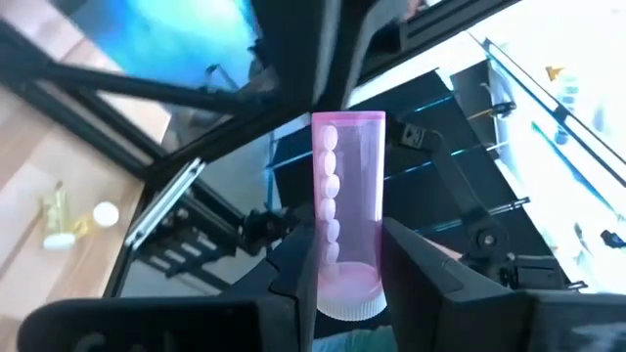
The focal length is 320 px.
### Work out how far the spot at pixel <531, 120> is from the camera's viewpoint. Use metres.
3.042 metres

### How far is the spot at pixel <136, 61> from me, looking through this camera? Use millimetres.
1817 millimetres

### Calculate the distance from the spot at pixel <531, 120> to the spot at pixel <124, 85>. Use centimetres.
355.8 centimetres

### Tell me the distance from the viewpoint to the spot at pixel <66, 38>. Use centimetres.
48.0 centimetres

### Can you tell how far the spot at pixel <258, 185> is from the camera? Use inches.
103.0 inches

